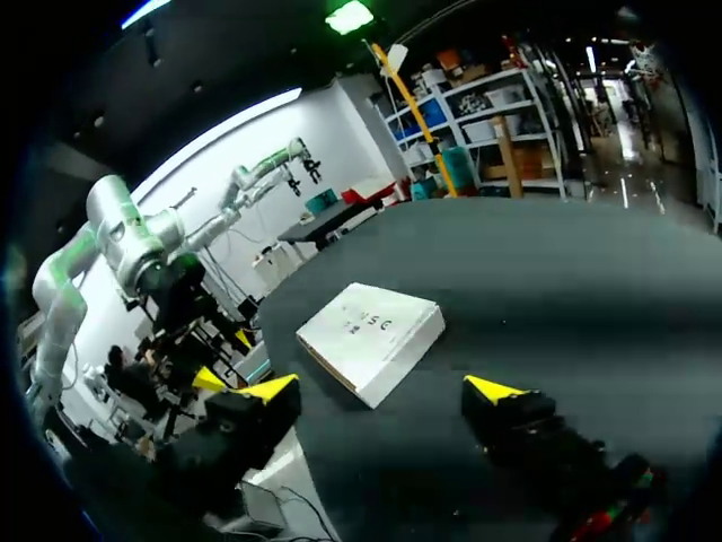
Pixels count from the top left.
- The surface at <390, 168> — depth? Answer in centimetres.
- Roughly 341.7 cm.
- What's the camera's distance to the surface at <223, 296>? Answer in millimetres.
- Estimated at 1656 mm.
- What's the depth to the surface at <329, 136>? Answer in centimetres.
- I'd say 301.4 cm.
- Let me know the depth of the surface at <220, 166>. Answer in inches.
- It's roughly 91.2 in from the lens.
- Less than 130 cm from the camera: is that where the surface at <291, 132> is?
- No.
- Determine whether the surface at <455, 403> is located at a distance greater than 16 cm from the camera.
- Yes.
